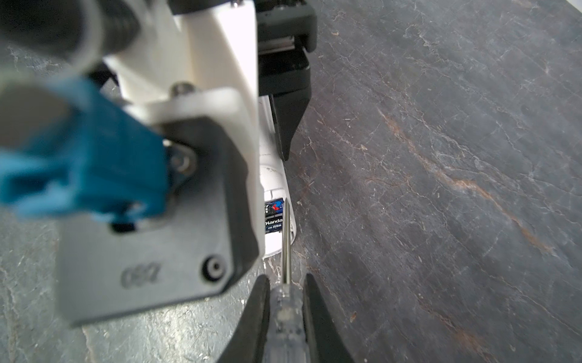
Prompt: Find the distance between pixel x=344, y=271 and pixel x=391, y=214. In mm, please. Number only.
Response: 60

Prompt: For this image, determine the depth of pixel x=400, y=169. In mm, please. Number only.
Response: 186

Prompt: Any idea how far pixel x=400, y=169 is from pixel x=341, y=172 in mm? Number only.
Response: 54

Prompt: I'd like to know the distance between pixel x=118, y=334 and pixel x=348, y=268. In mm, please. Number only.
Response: 164

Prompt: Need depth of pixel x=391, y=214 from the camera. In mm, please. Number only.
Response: 171

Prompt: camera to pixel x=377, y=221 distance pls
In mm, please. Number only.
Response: 169

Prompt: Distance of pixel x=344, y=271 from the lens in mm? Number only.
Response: 155

